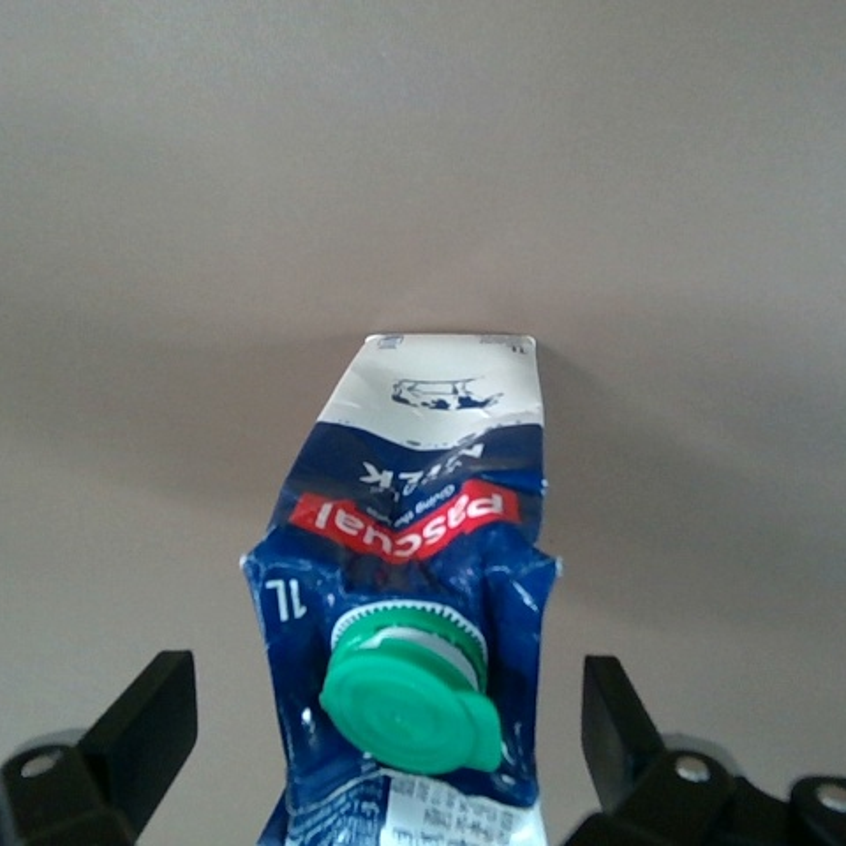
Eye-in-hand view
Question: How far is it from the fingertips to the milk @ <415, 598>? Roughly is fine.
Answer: 4 cm

